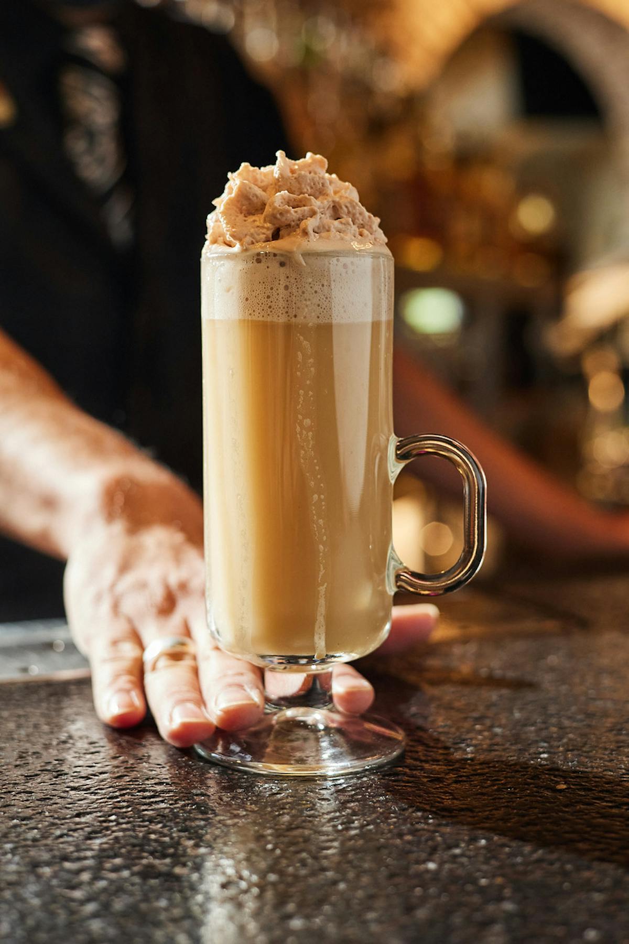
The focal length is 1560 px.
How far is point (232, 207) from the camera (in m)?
0.490
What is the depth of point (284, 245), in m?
0.481
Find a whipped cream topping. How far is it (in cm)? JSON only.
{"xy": [290, 209], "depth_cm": 48.2}
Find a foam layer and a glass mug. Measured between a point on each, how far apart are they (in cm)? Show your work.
Foam layer: at (297, 286), depth ≈ 48.5 cm
Glass mug: at (309, 492), depth ≈ 49.8 cm
Offset in the image plane ≈ 6.4 cm
Depth offset = 49.8 - 48.5 = 1.3 cm
Distance = sqrt(offset in the image plane^2 + depth offset^2) = sqrt(6.4^2 + 1.3^2) = 6.5 cm
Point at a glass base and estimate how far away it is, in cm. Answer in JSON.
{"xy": [306, 743], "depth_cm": 50.4}
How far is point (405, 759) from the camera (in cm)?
49.9
